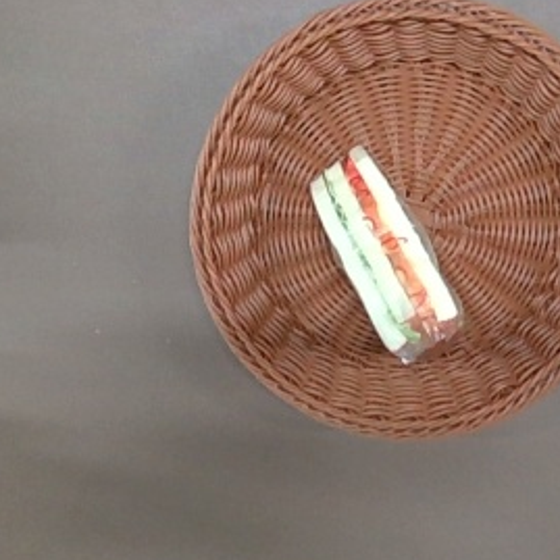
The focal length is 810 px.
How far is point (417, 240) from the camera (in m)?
0.493
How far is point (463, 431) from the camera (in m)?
0.561
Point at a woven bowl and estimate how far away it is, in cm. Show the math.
Pixel: (488, 128)
Edge pixels: (298, 407), (528, 24)
Span in the image = √((528 - 298)² + (407 - 24)²) = 447 px
True span ≈ 29.2 cm
Distance from the camera = focal length · true span / span in the image = 810 · 29.2 / 447 = 52.9 cm
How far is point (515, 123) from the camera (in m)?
0.556
